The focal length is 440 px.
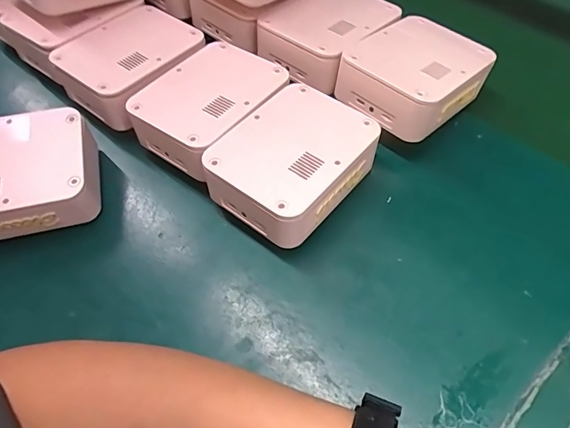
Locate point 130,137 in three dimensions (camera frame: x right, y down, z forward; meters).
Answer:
(-0.149, -0.074, 0.425)

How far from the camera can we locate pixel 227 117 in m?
0.369

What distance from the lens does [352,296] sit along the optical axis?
0.343m

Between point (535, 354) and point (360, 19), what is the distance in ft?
1.067

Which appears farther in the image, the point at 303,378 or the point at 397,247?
the point at 397,247

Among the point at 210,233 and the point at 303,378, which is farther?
the point at 210,233

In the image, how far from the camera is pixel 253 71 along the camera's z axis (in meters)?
0.399

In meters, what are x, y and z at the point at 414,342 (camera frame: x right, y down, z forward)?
(0.094, 0.093, 0.321)

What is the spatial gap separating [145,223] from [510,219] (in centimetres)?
30.9

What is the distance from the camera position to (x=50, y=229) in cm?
38.6

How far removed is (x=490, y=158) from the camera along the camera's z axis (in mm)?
394

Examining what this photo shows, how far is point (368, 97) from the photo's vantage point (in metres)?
0.384

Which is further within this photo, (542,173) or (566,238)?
(542,173)

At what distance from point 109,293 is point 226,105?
0.183 meters

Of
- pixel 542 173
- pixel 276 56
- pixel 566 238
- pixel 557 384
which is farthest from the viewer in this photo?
pixel 276 56

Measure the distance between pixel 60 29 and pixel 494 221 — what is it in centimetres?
44.9

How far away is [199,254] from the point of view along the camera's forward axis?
14.66 inches

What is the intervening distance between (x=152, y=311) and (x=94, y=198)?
0.383ft

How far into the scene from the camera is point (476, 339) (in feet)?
1.041

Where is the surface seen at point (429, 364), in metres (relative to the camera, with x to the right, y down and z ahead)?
(0.102, 0.106, 0.312)

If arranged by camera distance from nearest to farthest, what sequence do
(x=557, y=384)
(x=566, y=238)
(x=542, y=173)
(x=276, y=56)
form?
(x=557, y=384)
(x=566, y=238)
(x=542, y=173)
(x=276, y=56)

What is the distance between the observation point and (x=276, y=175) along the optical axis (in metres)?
0.334

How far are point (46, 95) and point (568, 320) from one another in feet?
1.836
